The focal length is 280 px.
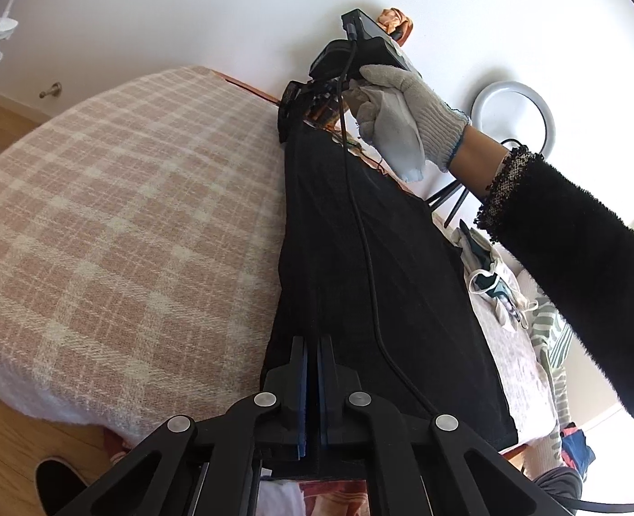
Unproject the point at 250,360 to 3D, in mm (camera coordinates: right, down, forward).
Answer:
(-33, 51, 130)

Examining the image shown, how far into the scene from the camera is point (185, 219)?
0.164m

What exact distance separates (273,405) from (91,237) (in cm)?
13.0

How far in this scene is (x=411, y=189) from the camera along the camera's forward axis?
26.45 inches

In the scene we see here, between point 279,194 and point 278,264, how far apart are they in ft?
0.290

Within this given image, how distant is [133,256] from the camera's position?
4.94 inches

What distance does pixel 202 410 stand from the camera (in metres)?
0.100

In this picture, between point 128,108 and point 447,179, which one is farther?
point 447,179

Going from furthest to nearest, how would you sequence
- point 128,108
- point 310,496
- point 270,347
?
point 310,496 > point 128,108 > point 270,347

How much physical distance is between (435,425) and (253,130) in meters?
0.347

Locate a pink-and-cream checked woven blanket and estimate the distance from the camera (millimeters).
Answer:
(113, 225), 128 millimeters

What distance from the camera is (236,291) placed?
0.154 meters

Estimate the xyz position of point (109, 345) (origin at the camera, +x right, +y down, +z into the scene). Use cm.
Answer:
(-9.0, 3.7, 9.2)

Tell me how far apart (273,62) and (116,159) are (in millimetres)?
419

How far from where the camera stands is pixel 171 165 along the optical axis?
7.38 inches

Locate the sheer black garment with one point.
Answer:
(363, 266)

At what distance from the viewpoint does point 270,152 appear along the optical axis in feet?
0.980

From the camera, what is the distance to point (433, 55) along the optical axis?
17.00 inches

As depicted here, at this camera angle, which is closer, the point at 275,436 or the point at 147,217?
the point at 275,436
